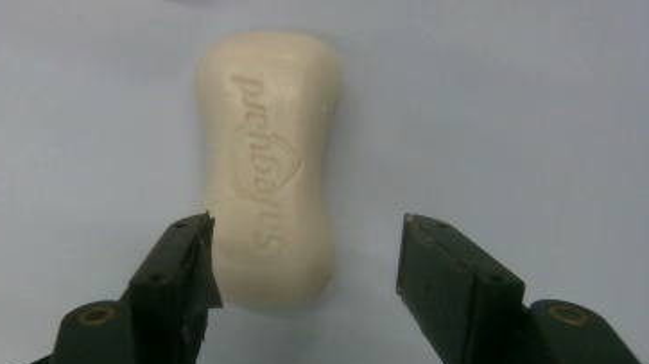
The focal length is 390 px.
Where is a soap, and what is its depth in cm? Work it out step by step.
Location: (269, 72)
Endpoints: (268, 33), (268, 303)
Size in pixels = 303 − 33 = 270 px
Real size ≈ 9.2 cm
Distance = focal length × real size / size in pixels = 390 × 9.2 / 270 = 13.3 cm
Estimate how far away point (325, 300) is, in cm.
15.7
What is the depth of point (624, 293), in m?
0.147
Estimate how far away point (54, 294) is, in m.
0.167
